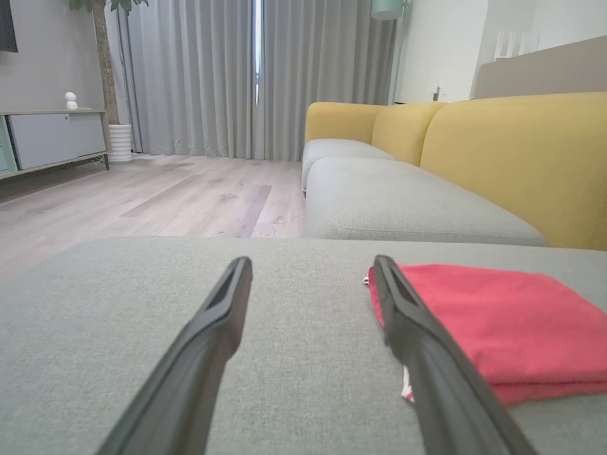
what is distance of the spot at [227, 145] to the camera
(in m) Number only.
3.66
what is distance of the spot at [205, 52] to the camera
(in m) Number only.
3.34
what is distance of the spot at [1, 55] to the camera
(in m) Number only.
1.97
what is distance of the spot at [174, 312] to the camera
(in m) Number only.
0.29
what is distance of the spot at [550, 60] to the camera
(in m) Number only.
1.16
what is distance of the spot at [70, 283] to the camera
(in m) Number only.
0.35
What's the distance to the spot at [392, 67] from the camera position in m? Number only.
3.32
